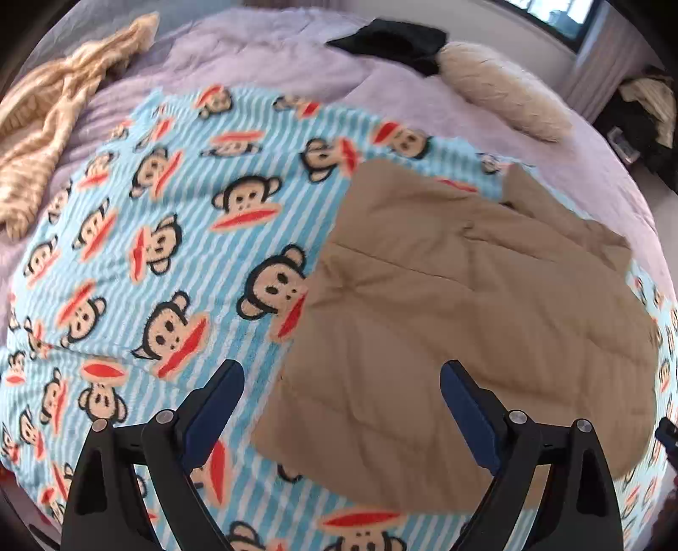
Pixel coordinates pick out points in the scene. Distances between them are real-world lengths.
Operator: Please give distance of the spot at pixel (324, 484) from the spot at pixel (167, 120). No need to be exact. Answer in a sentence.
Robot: Measured point to point, the spot at pixel (324, 484) and the spot at pixel (167, 120) are 48 centimeters apart.
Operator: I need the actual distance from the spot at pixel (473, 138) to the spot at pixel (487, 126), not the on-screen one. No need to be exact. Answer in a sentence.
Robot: The spot at pixel (473, 138) and the spot at pixel (487, 126) are 8 centimeters apart.
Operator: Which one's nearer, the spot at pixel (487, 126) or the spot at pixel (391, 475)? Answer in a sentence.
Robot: Between the spot at pixel (487, 126) and the spot at pixel (391, 475), the one more in the foreground is the spot at pixel (391, 475).
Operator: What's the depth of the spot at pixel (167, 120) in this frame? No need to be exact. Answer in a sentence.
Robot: Along the camera's viewing axis, the spot at pixel (167, 120) is 26 centimeters out.
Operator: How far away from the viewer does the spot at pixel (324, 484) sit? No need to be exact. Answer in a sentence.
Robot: Measured from the camera, the spot at pixel (324, 484) is 15 centimeters away.
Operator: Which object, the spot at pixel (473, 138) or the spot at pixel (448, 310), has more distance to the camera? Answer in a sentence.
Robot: Measured from the camera, the farther of the spot at pixel (473, 138) and the spot at pixel (448, 310) is the spot at pixel (473, 138).
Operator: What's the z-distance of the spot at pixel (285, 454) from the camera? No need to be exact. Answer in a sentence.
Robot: Looking through the camera, the spot at pixel (285, 454) is about 16 centimeters away.
